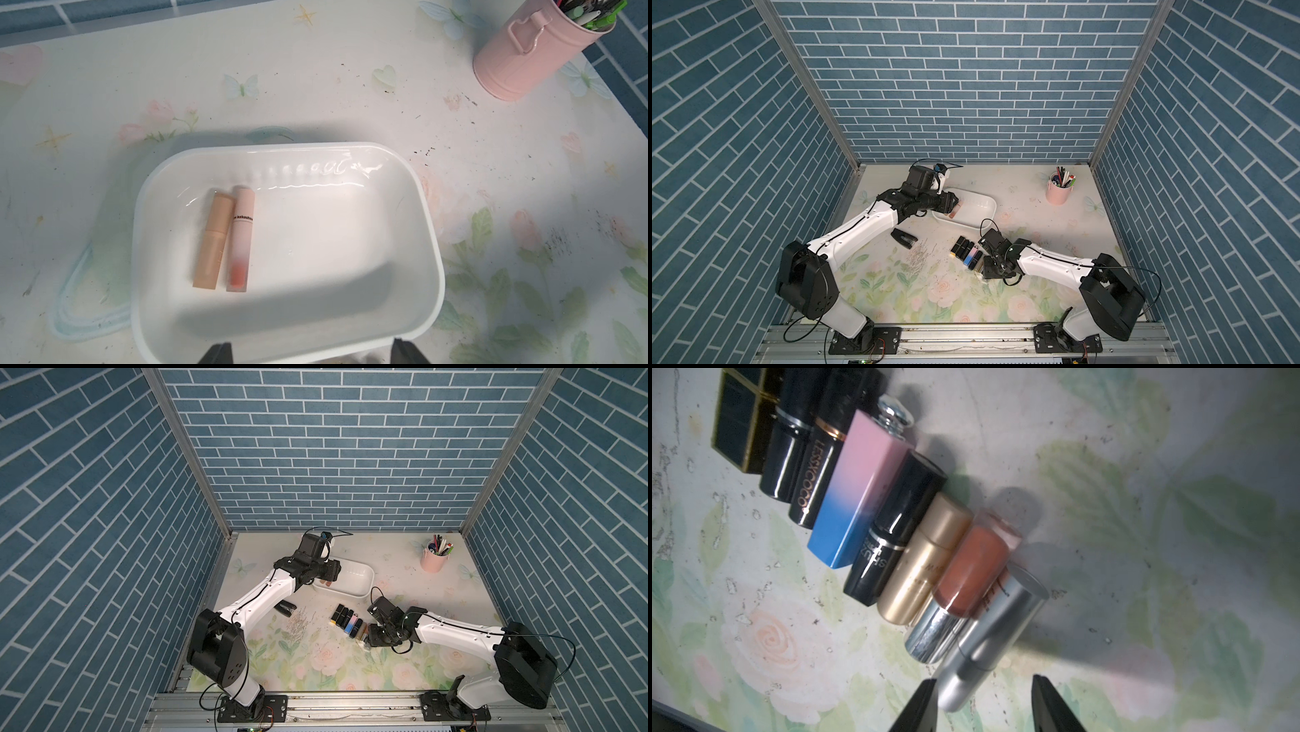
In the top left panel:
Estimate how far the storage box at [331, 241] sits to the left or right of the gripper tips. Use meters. right 0.021 meters
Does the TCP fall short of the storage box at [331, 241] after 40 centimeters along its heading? nope
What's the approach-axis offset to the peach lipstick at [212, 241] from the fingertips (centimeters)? about 14.8 centimeters
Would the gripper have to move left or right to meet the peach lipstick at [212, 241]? left
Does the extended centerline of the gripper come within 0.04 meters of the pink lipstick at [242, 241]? nope
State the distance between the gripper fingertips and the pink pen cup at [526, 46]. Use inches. about 16.7 inches
